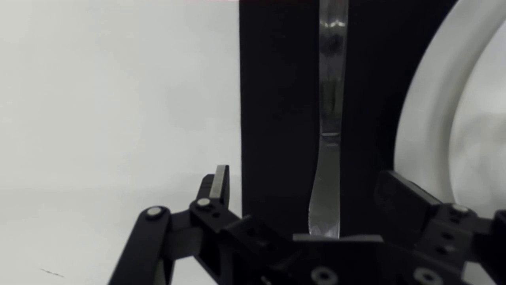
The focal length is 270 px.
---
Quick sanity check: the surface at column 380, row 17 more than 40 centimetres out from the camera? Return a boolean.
false
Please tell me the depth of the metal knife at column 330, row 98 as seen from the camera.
The metal knife at column 330, row 98 sits 16.2 centimetres from the camera.
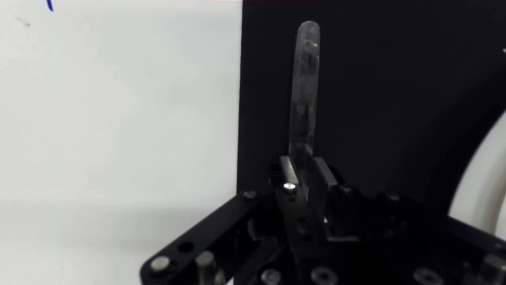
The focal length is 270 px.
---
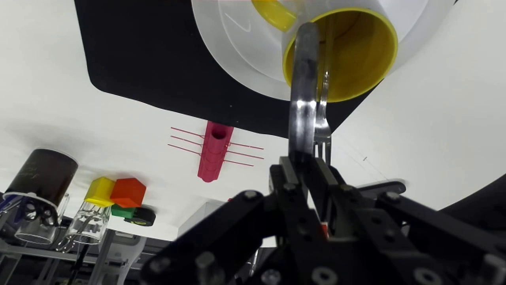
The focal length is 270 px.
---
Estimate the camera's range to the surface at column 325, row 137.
In camera coordinates, the surface at column 325, row 137 has a depth of 23.6 centimetres.
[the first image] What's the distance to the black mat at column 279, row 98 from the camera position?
The black mat at column 279, row 98 is at a depth of 16.7 centimetres.
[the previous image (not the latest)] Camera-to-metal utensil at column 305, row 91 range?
The camera sees the metal utensil at column 305, row 91 at a depth of 15.8 centimetres.
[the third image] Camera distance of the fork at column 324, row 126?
From the lens, the fork at column 324, row 126 is about 23.4 centimetres away.
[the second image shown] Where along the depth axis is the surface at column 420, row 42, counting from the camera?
The depth of the surface at column 420, row 42 is 15.2 centimetres.
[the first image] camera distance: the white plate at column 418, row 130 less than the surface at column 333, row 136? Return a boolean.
true
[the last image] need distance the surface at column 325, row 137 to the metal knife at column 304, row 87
The Euclidean distance from the surface at column 325, row 137 to the metal knife at column 304, row 87 measures 8.9 centimetres.
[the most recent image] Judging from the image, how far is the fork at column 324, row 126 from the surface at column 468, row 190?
The segment joining the fork at column 324, row 126 and the surface at column 468, row 190 has a length of 53.6 centimetres.
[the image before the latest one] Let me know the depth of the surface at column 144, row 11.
By my estimate, the surface at column 144, row 11 is 14.8 centimetres from the camera.
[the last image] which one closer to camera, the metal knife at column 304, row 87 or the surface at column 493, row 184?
Of the metal knife at column 304, row 87 and the surface at column 493, row 184, the camera is closer to the metal knife at column 304, row 87.
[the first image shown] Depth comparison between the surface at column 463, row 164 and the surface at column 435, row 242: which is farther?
Of the surface at column 463, row 164 and the surface at column 435, row 242, the more remote from the camera is the surface at column 463, row 164.
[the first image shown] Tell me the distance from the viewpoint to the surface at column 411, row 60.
Looking through the camera, the surface at column 411, row 60 is about 15.3 centimetres away.
